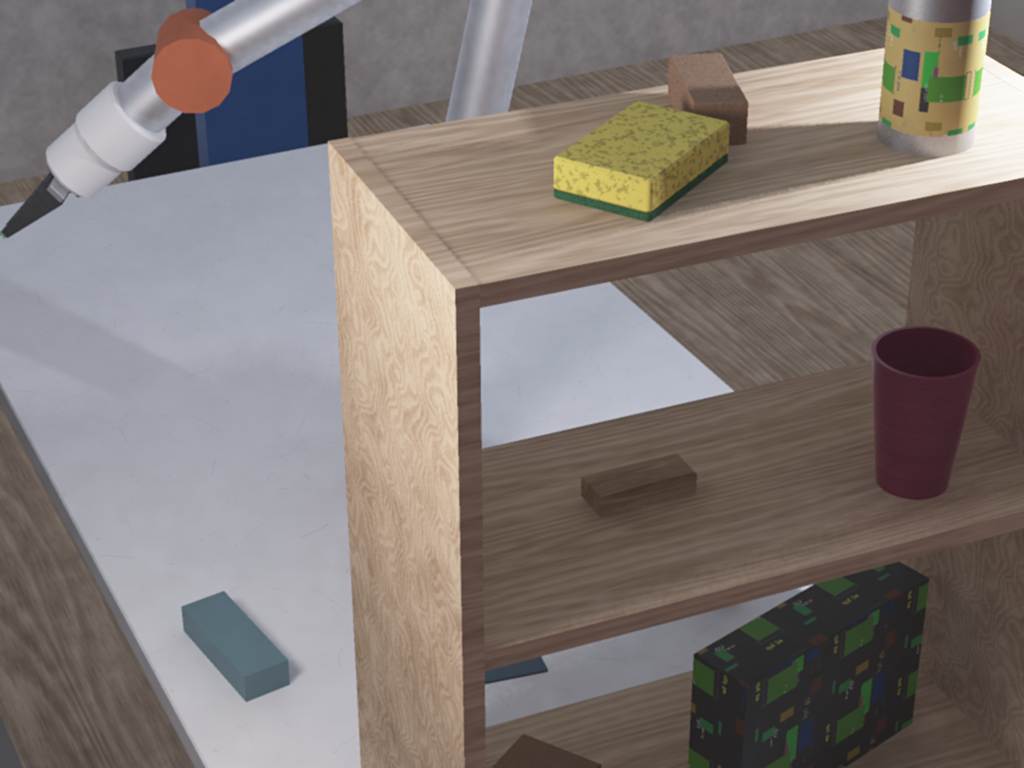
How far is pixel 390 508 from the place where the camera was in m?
1.49

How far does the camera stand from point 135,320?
7.987ft

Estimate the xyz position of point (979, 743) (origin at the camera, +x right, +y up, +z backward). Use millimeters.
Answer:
(394, -303, -1750)

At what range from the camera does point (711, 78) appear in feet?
4.80

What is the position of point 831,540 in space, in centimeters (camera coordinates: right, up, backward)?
(23.4, -11.4, -151.8)

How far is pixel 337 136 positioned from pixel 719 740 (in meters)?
3.17

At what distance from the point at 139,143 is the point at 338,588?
18.04 inches

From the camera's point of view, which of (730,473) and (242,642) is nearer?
(730,473)

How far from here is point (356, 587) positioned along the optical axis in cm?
162.9

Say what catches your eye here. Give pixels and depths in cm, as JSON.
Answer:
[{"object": "cup", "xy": [920, 407], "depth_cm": 151.4}]

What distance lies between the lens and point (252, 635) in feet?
6.12

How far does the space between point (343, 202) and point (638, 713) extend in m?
0.58

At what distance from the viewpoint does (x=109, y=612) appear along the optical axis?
3.45 m

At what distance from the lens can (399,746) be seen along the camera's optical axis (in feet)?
5.26

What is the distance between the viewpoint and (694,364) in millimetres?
2340

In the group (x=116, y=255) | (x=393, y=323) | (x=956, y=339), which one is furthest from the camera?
(x=116, y=255)

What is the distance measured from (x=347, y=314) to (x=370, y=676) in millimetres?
320

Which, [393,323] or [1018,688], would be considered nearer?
[393,323]
